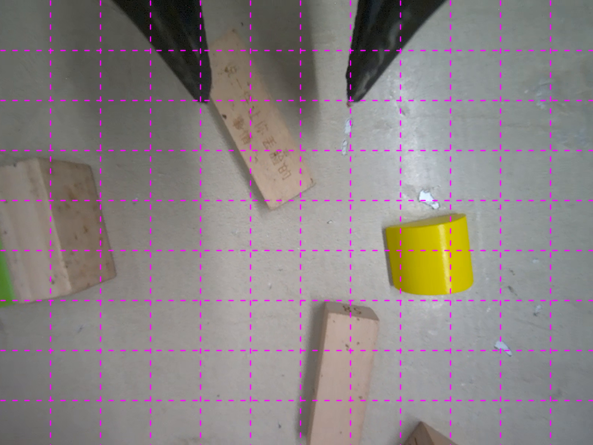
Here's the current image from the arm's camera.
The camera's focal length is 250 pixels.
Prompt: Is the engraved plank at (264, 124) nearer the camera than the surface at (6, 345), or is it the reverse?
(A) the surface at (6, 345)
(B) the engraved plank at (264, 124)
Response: (B)

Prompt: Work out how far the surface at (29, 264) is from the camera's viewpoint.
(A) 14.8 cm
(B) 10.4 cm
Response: (B)

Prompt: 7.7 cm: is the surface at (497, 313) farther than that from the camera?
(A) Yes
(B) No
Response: (A)

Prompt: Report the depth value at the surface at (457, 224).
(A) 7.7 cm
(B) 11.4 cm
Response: (B)

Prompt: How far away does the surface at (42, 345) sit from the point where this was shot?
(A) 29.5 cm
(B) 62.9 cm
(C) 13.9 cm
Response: (C)

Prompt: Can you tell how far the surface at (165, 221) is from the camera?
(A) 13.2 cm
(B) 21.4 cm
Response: (A)

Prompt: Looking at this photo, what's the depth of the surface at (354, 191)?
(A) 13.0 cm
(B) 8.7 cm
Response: (A)

